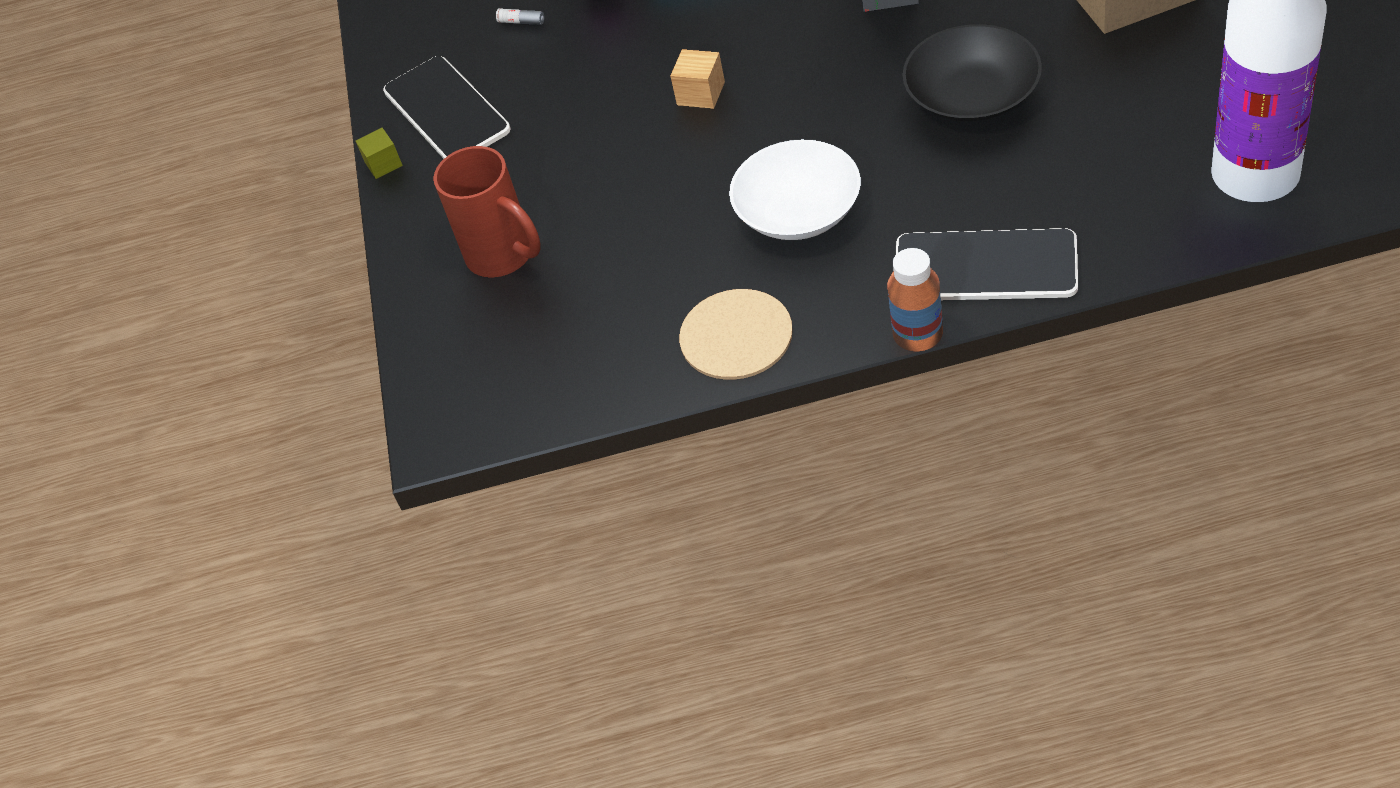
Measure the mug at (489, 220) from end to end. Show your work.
Real size ≈ 12.1 cm
Edge pixels: (457, 150), (512, 271)
Size in the image = √((512 - 457)² + (271 - 150)²) = 133 px
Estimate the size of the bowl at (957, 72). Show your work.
Real size ≈ 12.9 cm
Edge pixels: (903, 72), (1040, 72)
Size in the image = 1040 - 903 = 137 px
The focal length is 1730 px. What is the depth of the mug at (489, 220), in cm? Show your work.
Distance = focal length · real size / size in the image = 1730 · 12.1 / 133 = 157.4 cm
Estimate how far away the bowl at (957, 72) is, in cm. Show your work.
Distance = focal length · real size / size in the image = 1730 · 12.9 / 137 = 162.9 cm
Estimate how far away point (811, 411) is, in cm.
230.9
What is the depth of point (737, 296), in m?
1.54
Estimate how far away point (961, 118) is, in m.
1.60
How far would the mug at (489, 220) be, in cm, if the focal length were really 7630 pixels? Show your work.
Distance = focal length · real size / size in the image = 7630 · 12.1 / 133 = 694.2 cm
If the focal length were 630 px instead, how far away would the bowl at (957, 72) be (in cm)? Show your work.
Distance = focal length · real size / size in the image = 630 · 12.9 / 137 = 59.3 cm
